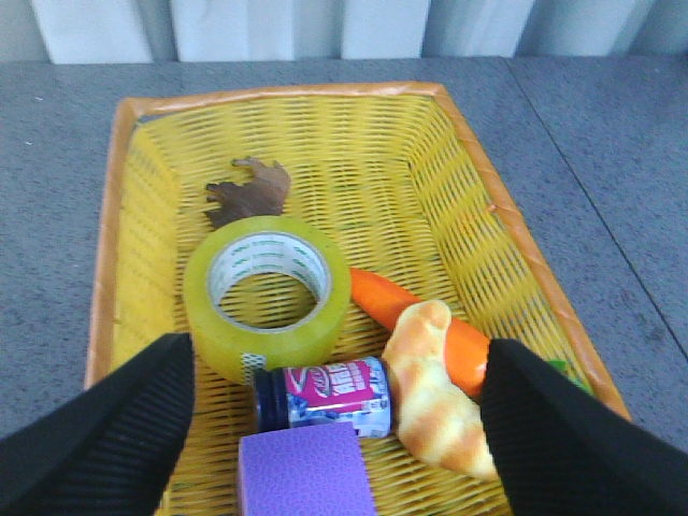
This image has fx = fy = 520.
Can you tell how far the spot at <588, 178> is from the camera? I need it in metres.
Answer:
0.522 metres
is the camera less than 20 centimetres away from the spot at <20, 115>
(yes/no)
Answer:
no
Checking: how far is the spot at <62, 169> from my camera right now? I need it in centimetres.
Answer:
47.9 centimetres
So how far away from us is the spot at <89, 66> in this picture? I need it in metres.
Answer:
0.570 metres
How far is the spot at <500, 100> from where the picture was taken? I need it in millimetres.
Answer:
586 millimetres
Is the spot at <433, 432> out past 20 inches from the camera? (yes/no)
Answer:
no
